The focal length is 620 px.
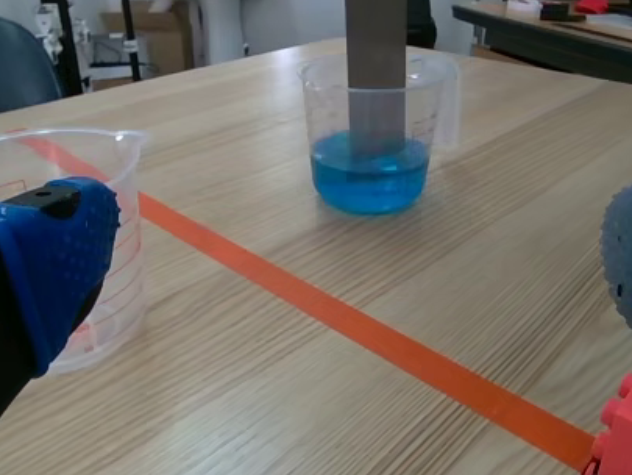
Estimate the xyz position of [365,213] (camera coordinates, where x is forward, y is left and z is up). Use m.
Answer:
(0.398, -0.032, 0.016)

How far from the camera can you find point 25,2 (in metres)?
2.149

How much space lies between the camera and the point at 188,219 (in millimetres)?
395

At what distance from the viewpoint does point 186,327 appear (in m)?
0.296

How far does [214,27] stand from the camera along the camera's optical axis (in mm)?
2408

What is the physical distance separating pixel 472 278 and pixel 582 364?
7.8cm

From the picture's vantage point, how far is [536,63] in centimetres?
96.4

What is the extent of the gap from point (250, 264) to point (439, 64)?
0.192 metres

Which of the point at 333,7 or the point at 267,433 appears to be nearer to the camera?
the point at 267,433

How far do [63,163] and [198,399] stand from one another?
5.02 inches

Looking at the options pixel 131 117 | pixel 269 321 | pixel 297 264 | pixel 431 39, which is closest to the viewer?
pixel 269 321

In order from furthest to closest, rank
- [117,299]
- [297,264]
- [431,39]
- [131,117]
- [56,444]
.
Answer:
[431,39] > [131,117] > [297,264] > [117,299] > [56,444]

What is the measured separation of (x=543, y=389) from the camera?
0.853ft

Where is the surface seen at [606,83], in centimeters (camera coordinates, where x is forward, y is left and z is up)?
(69.1, -32.7, 17.4)

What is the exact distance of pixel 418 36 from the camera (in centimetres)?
248.5

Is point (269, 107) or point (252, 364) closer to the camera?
point (252, 364)

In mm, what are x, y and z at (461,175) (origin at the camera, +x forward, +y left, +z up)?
(458, -108, 46)

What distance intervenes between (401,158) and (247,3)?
2427mm

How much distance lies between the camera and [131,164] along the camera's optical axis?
0.811 feet

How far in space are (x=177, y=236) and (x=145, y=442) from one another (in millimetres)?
164

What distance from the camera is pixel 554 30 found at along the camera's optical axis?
0.903 m

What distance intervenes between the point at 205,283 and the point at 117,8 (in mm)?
2333

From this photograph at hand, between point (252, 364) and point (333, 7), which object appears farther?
point (333, 7)
